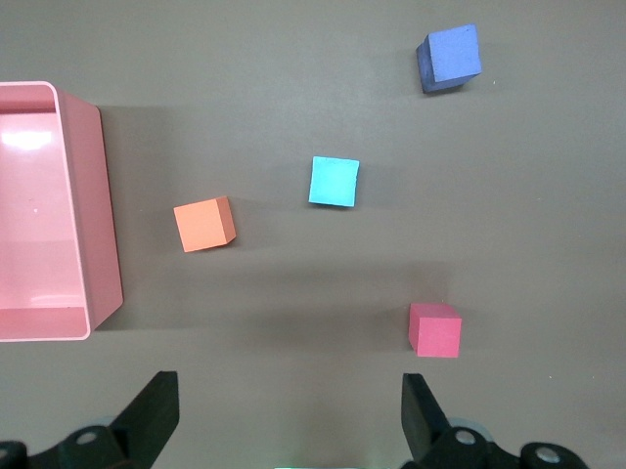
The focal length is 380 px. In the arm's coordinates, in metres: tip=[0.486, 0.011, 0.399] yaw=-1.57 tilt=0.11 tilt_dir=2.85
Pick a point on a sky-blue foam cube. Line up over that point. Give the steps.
Sky-blue foam cube: pixel (334, 176)
Going straight down, the gripper lands at: (317, 227)
Error right in the image ≈ 0.024 m
Error up in the image ≈ 0.075 m
Image right, in the arm's axes = (cos(yaw), sin(yaw)) = (cos(-1.57), sin(-1.57)) = (0.001, -1.000)
Image up, in the arm's axes = (-sin(yaw), cos(yaw)) = (1.000, 0.001)
Move = error right * image right + error up * image up = 0.024 * (0.001, -1.000) + 0.075 * (1.000, 0.001) = (0.075, -0.024) m
Goal = tip + move = (0.486, 0.011) + (0.075, -0.024) = (0.561, -0.013) m
Length of the move = sqrt(0.075^2 + (-0.024)^2) = 0.079 m
Lined up before the move (within 0.02 m)? 0.079 >= 0.02, so no
